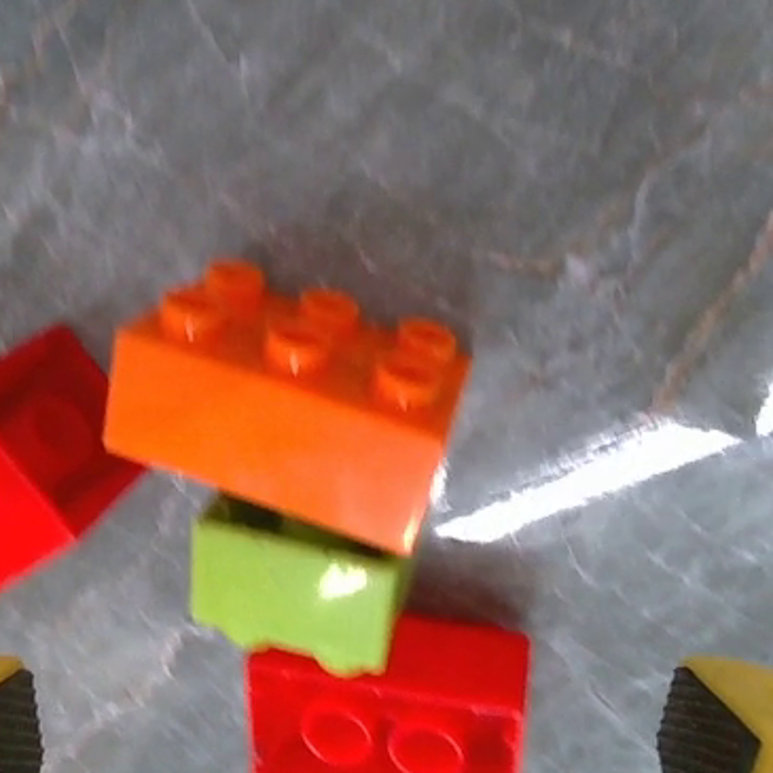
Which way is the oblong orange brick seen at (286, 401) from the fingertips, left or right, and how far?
Left by 0.008 m
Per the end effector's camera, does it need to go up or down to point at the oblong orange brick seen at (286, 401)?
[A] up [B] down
[A] up
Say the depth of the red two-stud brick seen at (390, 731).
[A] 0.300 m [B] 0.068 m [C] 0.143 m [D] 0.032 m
[C] 0.143 m
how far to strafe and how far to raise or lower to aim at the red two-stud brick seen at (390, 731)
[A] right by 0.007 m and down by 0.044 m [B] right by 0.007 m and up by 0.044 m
[A] right by 0.007 m and down by 0.044 m
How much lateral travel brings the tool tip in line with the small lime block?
Left by 0.008 m
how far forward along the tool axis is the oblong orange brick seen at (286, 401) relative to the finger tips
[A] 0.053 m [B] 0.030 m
[B] 0.030 m
